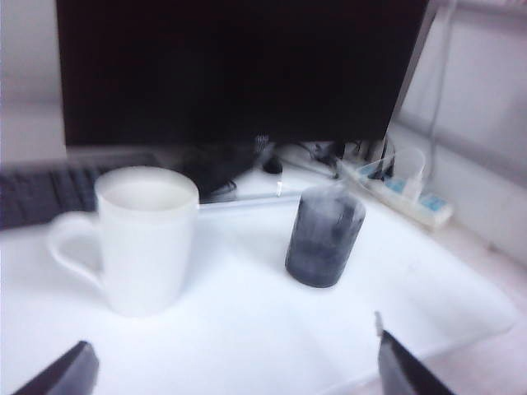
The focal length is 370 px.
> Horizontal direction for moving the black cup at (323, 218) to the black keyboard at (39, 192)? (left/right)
left
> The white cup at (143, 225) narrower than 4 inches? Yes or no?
no
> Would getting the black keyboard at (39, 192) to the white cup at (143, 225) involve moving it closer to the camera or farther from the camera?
closer
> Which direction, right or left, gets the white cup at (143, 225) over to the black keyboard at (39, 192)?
left
